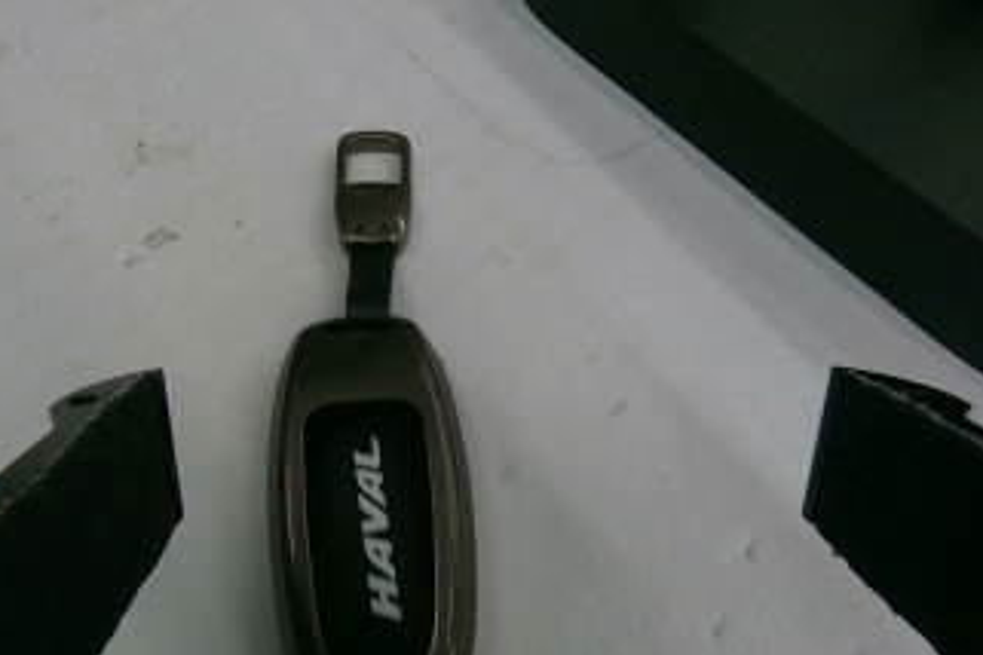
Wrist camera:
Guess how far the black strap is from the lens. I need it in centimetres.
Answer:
17.0 cm
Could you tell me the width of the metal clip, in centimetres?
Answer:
1.9 cm
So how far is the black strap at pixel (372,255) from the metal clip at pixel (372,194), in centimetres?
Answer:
2.0 cm
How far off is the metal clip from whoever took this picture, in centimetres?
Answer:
17.8 cm
